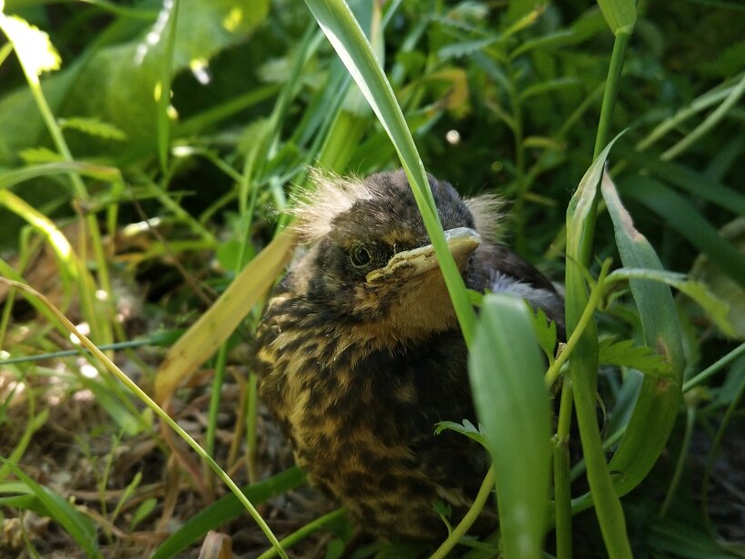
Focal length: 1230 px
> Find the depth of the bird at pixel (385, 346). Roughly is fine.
362 mm
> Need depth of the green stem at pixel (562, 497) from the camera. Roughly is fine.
296 mm
